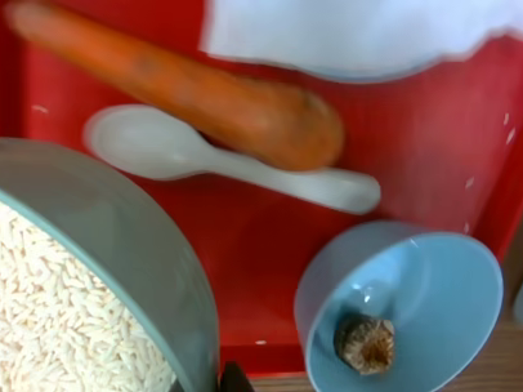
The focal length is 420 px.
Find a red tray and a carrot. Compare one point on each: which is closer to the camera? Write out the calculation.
Red tray: pixel (454, 128), depth ≈ 24.0 cm
Carrot: pixel (268, 117), depth ≈ 17.6 cm
Comparison: 17.6 < 24.0
Closer: carrot
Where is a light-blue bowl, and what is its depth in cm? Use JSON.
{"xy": [416, 276], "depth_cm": 26.7}
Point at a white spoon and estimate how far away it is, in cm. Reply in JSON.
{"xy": [139, 139], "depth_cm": 18.9}
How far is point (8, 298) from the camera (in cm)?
11.6
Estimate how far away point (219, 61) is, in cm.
17.4
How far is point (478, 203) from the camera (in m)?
0.268
